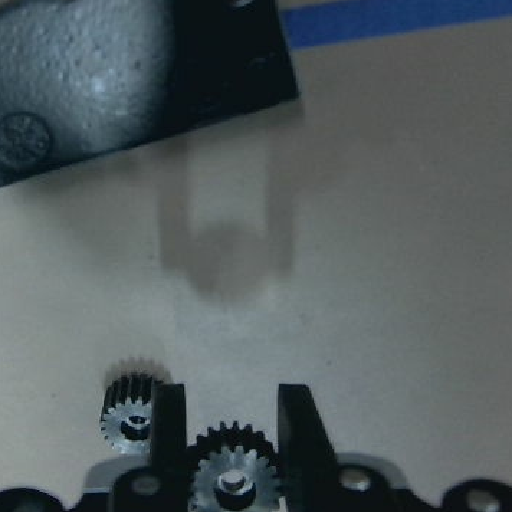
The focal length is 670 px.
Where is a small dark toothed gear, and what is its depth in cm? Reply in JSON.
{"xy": [125, 417], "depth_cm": 19.3}
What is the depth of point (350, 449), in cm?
20.8
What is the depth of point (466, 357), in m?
0.194
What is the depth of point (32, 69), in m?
0.155
